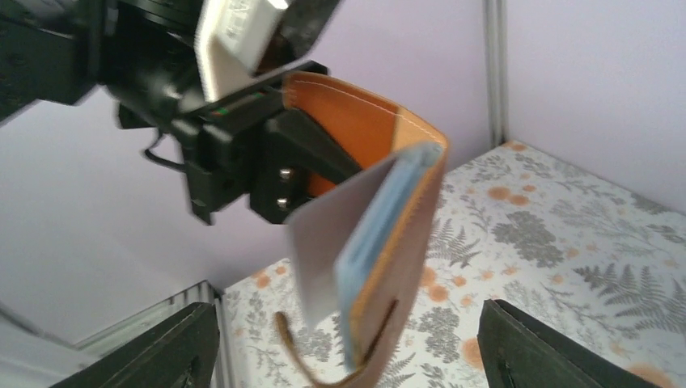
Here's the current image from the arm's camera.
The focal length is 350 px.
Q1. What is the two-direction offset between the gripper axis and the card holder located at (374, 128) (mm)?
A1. Right by 9 mm, then up by 33 mm

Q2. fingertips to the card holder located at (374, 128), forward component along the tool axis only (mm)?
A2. 79 mm

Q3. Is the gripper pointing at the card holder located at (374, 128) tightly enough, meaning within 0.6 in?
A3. No

